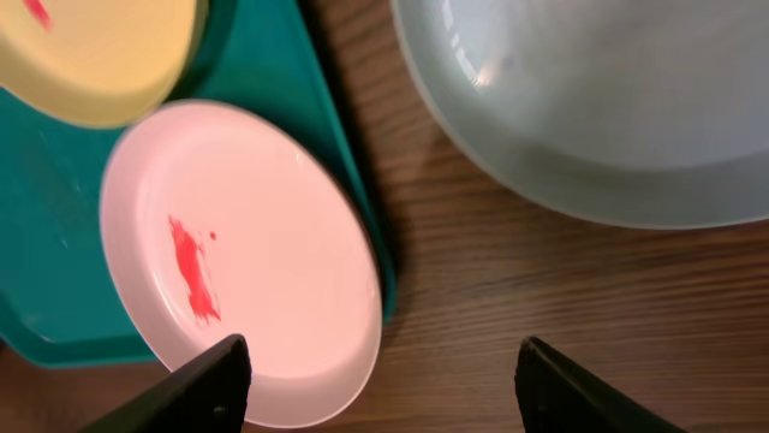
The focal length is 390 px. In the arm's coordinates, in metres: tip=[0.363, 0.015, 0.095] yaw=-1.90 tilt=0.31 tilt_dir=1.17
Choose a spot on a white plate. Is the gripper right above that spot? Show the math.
White plate: pixel (242, 254)
Spot straight below the gripper: (448, 206)
Offset right in the image ≈ -0.118 m
Offset up in the image ≈ -0.042 m
Image right, in the arm's axes = (cos(yaw), sin(yaw)) = (cos(-1.90), sin(-1.90)) = (-0.323, -0.946)
Image up, in the arm's axes = (-sin(yaw), cos(yaw)) = (0.946, -0.323)
Move = offset right × image right + offset up × image up = -0.118 × (-0.323, -0.946) + (-0.042) × (0.946, -0.323) = (-0.002, 0.125) m
Goal = tip + move = (0.363, 0.015) + (-0.002, 0.125) = (0.361, 0.140) m
Length of the move = √((-0.002)² + 0.125²) = 0.125 m
Lined up (within 0.02 m)? 0.125 ≥ 0.02, so no
